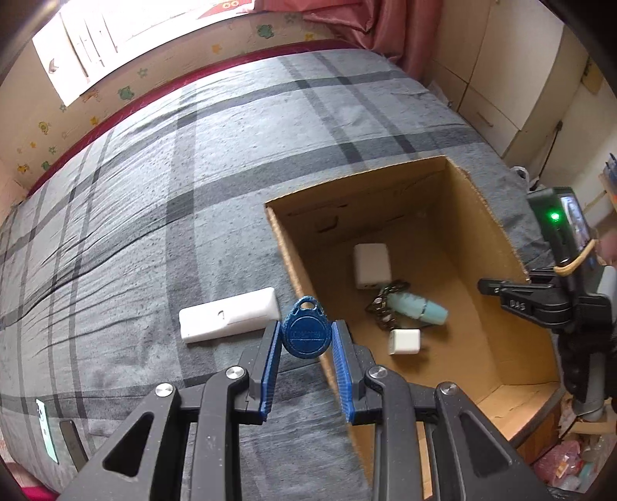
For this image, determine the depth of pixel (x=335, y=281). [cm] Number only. 28.9
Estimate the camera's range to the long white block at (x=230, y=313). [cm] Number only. 26.7
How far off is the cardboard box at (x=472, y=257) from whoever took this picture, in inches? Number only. 9.4
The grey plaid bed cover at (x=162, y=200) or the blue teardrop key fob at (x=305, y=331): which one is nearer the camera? blue teardrop key fob
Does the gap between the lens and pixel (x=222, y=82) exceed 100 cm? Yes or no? No.
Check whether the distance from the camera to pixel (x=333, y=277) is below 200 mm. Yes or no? No.
